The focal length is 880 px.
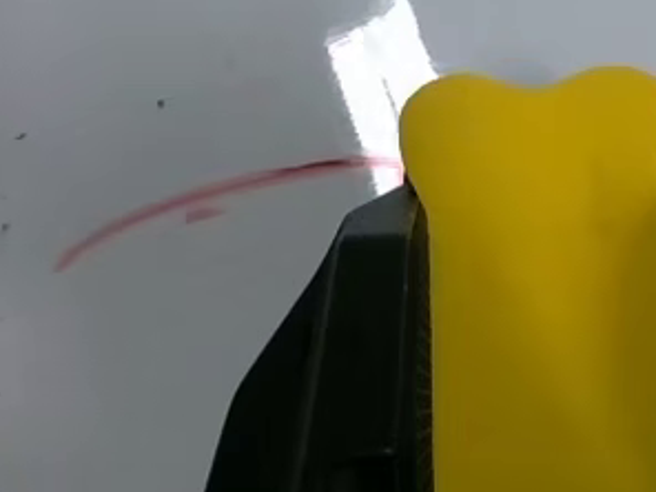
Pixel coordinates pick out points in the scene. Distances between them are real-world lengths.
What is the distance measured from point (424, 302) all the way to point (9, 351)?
6.0 centimetres

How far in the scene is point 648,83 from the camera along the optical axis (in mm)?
97

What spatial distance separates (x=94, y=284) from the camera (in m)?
0.12

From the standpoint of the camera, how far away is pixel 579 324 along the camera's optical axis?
3.45 inches

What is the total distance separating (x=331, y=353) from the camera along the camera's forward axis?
0.232 ft

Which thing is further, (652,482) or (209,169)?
(209,169)

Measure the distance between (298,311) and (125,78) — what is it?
57 millimetres

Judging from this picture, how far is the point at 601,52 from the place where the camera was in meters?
0.11

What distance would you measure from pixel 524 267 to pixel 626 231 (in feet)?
0.04

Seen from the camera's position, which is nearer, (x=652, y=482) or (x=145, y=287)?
(x=652, y=482)

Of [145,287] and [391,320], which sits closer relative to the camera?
[391,320]

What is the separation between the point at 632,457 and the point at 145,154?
0.07 meters

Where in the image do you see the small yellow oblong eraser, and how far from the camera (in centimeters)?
(557,355), 8.7 centimeters

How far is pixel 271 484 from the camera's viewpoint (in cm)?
6.5

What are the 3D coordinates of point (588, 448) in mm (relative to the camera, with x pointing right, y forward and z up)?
(25, 82, -19)

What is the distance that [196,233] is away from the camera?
0.12 m

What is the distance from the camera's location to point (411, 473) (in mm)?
65

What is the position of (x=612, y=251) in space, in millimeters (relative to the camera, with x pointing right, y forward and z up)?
(30, 90, -1)
